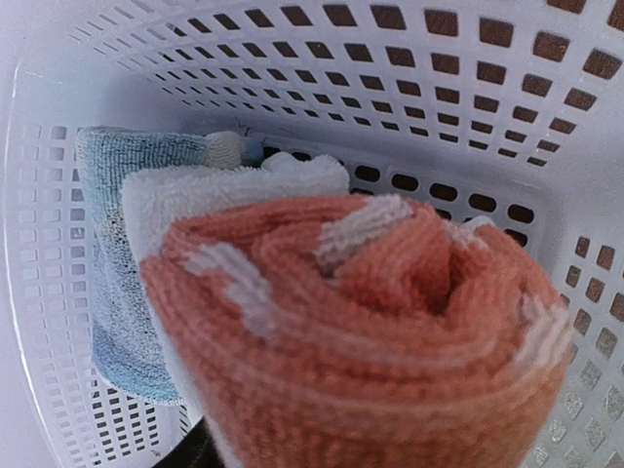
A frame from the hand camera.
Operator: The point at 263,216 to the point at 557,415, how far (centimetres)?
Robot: approx 15.6 centimetres
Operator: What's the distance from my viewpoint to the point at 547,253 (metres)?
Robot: That's 0.108 metres.
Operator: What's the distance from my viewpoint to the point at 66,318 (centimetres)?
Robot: About 16.6 centimetres.
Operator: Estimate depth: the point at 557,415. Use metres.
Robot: Roughly 0.109 metres.
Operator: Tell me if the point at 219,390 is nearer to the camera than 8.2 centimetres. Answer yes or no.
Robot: Yes
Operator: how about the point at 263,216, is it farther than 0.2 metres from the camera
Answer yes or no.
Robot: No
